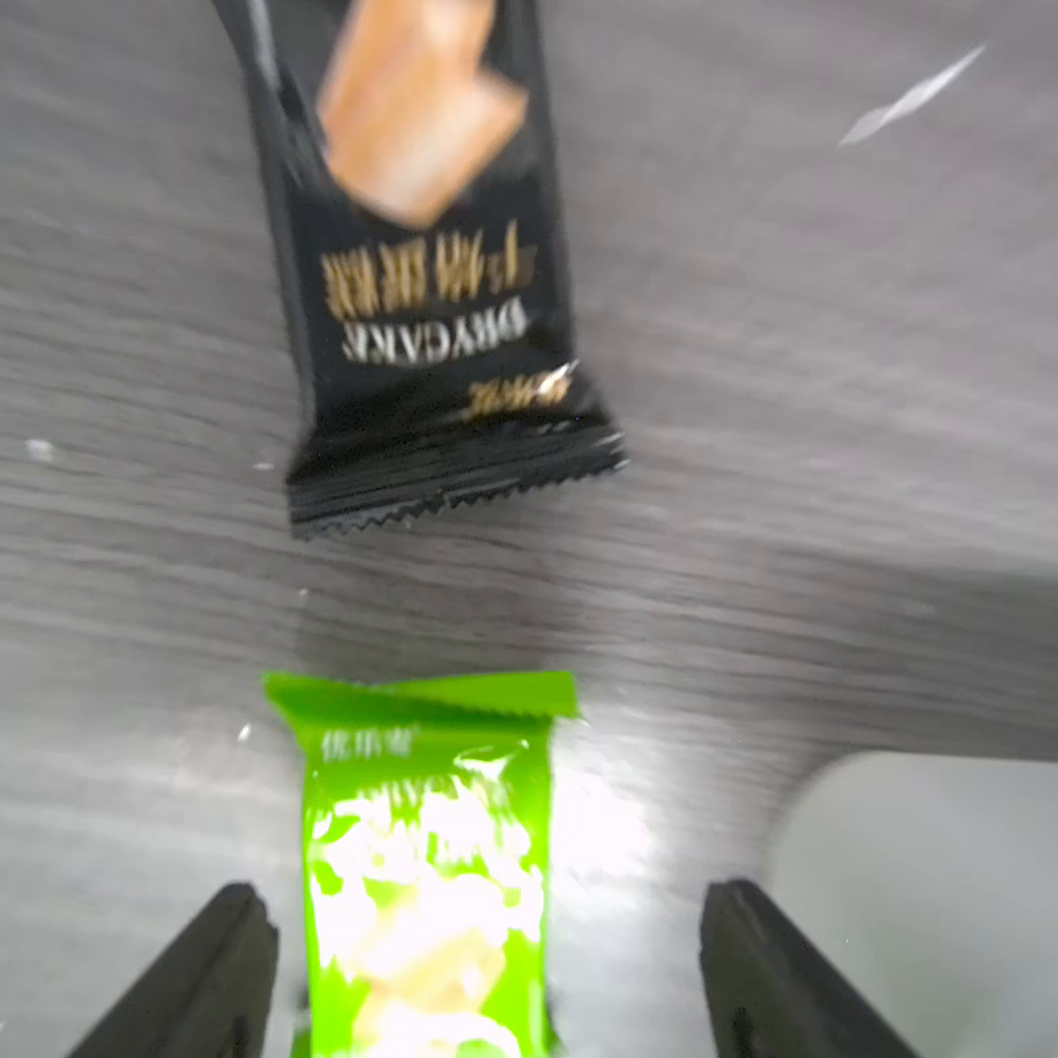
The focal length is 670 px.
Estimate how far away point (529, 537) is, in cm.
12.4
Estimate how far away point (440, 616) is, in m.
0.125
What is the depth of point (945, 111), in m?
0.117
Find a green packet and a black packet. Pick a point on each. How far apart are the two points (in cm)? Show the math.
Green packet: at (428, 881), depth ≈ 11.9 cm
Black packet: at (423, 245), depth ≈ 10.1 cm
Gap across the image ≈ 9.8 cm
Depth gap = 11.9 - 10.1 = 1.8 cm
Distance = sqrt(gap across the image^2 + depth gap^2) = sqrt(9.8^2 + 1.8^2) = 10.0 cm
